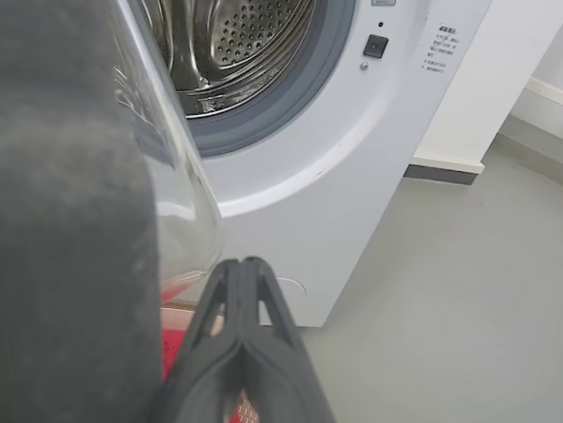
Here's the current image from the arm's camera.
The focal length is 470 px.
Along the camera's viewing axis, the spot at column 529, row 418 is 78 centimeters out.
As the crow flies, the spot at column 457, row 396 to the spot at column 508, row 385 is 12 centimeters.
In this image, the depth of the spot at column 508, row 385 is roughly 83 centimeters.
